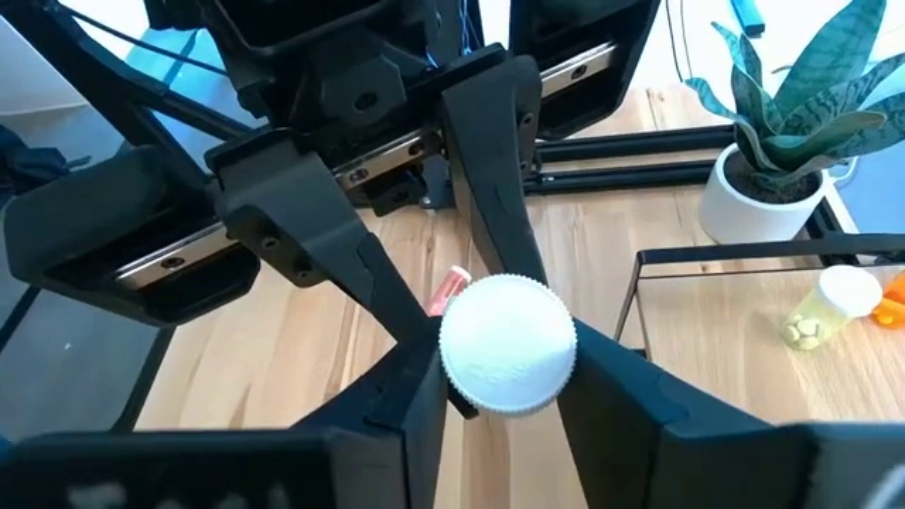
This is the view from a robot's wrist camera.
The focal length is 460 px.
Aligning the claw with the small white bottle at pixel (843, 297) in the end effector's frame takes 18.7 cm to the right and 4.6 cm down.
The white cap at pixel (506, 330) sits 1.9 cm from the gripper's fingertips.
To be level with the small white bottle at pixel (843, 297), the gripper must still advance 11.6 cm.
